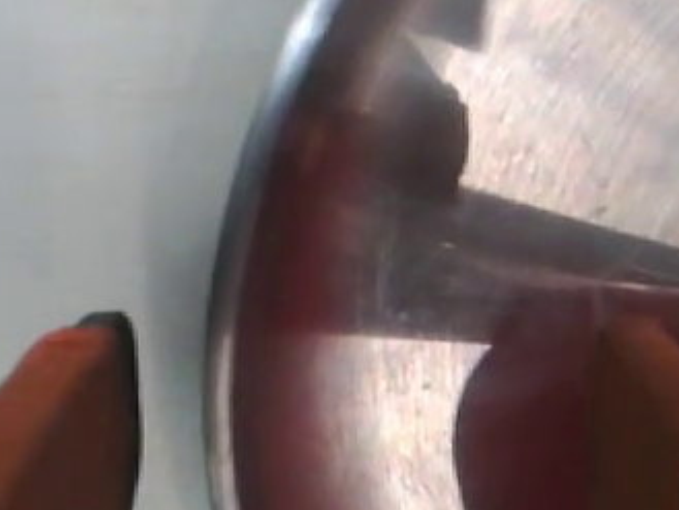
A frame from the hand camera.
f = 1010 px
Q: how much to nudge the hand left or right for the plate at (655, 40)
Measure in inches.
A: right 1.8 inches
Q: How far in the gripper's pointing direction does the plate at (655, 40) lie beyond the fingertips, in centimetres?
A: 5.5 centimetres
